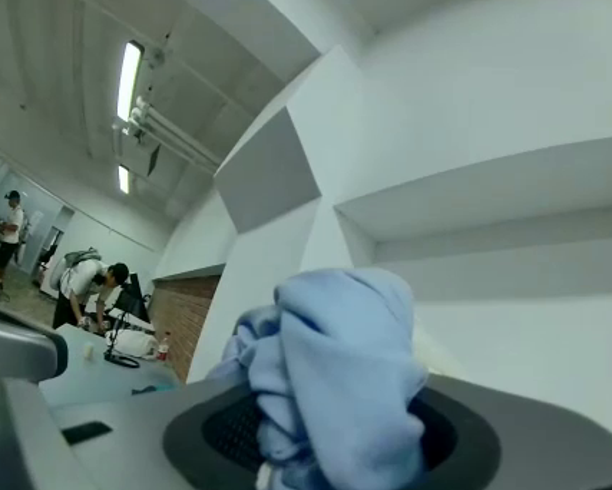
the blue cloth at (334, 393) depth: 6.6 cm.
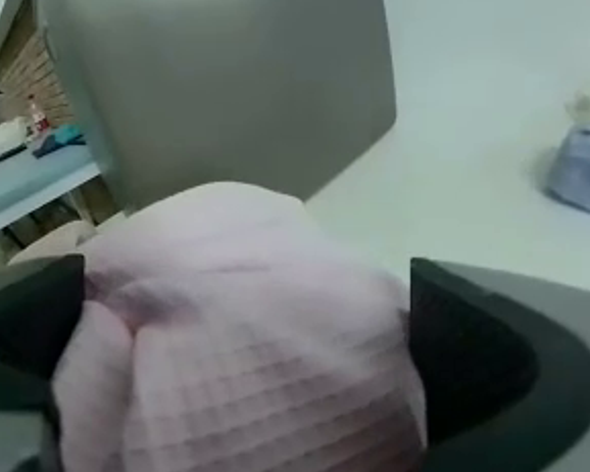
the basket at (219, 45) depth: 16.2 cm.
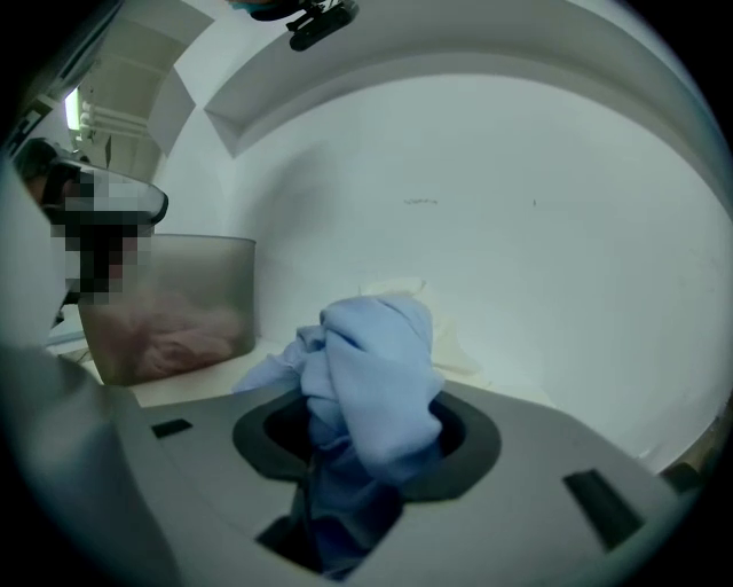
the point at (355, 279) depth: 28.7 cm.
